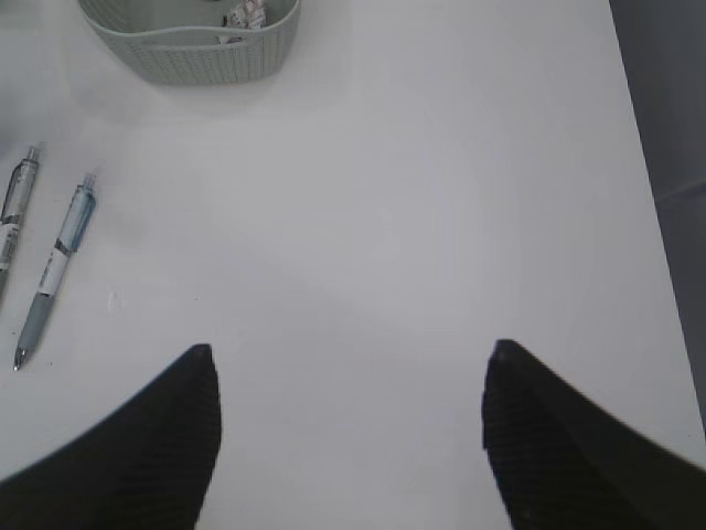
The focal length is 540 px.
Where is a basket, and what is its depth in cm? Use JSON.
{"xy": [189, 50], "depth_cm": 37.1}
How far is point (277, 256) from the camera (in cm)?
42.7
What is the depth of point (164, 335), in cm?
40.6
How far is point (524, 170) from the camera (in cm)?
46.6
